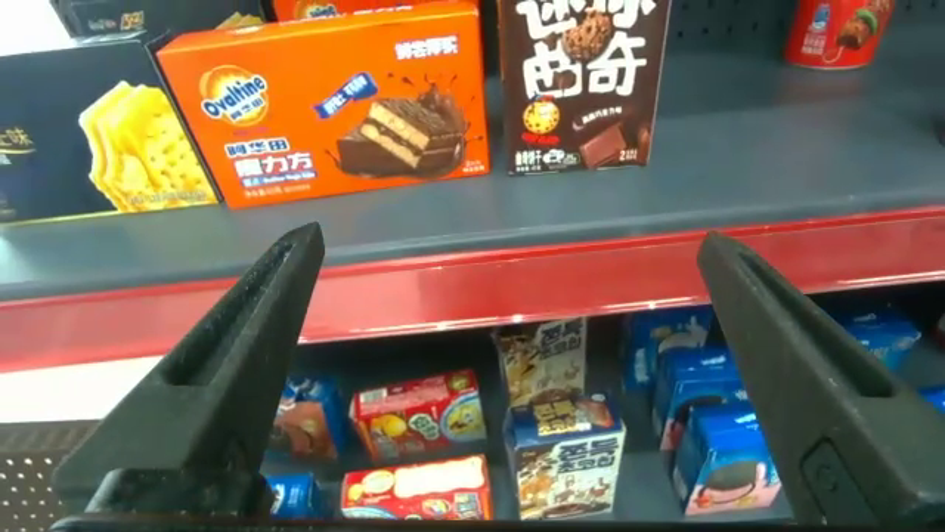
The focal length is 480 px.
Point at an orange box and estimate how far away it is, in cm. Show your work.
Pixel: (332, 104)
Endpoints: (189, 124), (482, 86)
Size in the image = √((482 - 189)² + (124 - 86)²) = 295 px
Actual size ≈ 17.3 cm
Distance = focal length · actual size / size in the image = 480 · 17.3 / 295 = 28.1 cm
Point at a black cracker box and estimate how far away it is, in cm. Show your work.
Pixel: (582, 45)
Endpoints: (504, 87), (657, 87)
Size in the image = 657 - 504 = 153 px
Actual size ≈ 9.1 cm
Distance = focal length · actual size / size in the image = 480 · 9.1 / 153 = 28.5 cm
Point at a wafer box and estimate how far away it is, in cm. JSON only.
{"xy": [96, 149], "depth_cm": 30.0}
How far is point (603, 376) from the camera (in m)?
0.668
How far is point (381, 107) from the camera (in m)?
0.282
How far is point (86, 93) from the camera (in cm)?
27.7
